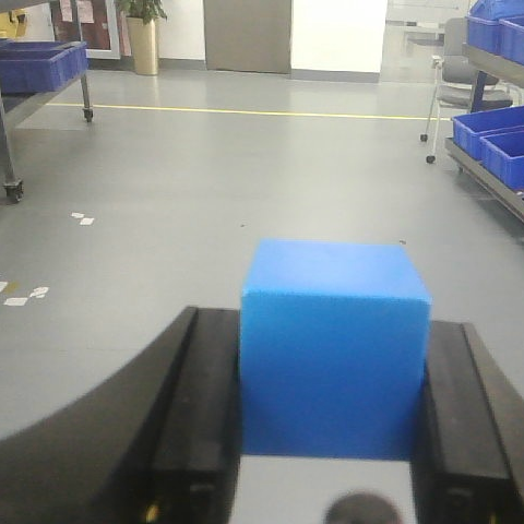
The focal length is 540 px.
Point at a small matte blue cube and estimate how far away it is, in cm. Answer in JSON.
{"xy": [335, 313], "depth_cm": 9.2}
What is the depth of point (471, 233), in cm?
248.1
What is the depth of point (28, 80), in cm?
286.3
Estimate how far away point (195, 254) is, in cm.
218.9
